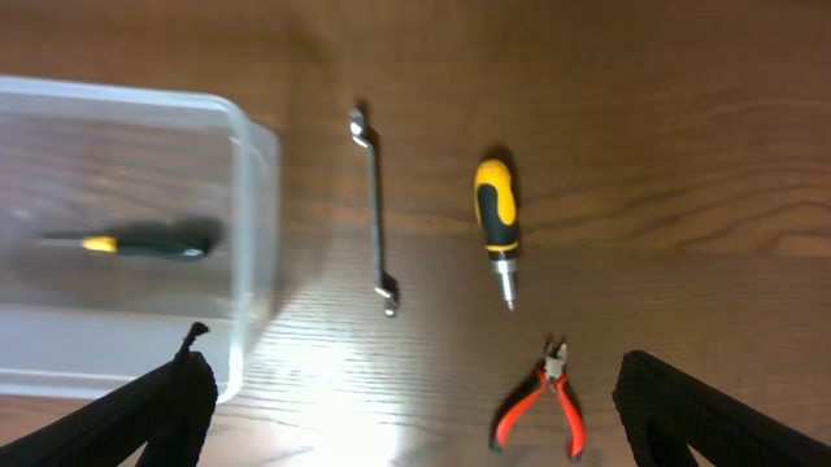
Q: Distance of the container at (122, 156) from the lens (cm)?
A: 33.4 cm
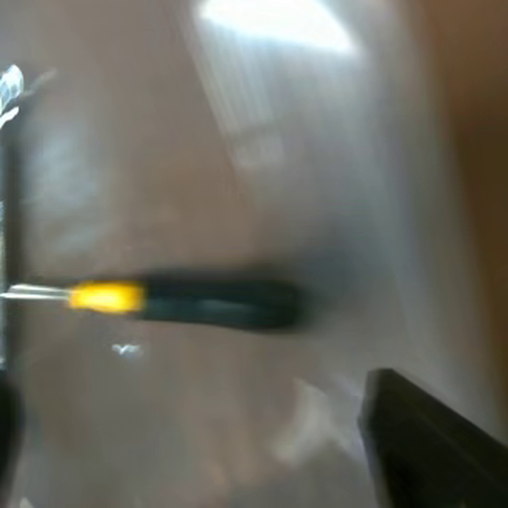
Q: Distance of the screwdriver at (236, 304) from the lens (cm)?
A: 23.6 cm
